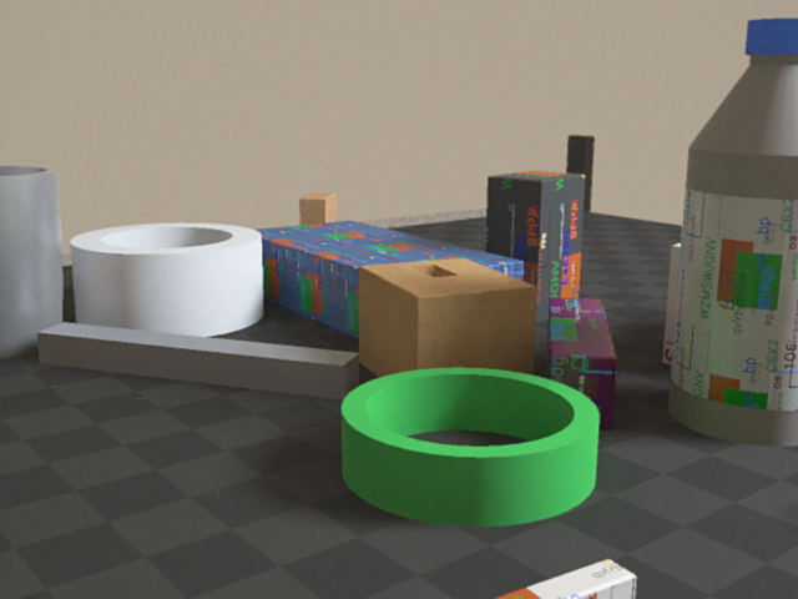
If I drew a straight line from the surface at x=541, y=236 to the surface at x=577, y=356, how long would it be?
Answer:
7 inches
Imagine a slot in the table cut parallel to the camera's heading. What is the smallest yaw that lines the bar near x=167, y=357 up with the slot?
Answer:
72°
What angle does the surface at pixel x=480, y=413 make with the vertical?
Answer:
0°
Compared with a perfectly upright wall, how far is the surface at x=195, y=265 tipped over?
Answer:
0°
